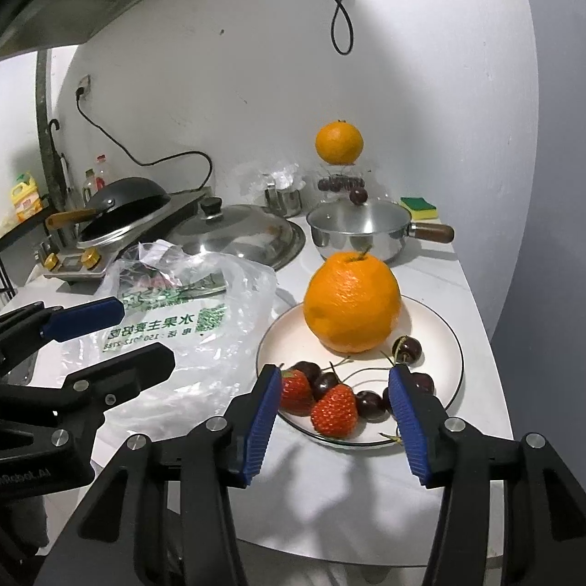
The sponge and the steel pot near column 337, row 223 differ in depth, and the closer of them is the steel pot.
The true width of the big orange near column 352, row 301 is 83 millimetres.
In this photo, of the white plate and the big orange near column 352, row 301, the more distant one is the white plate.
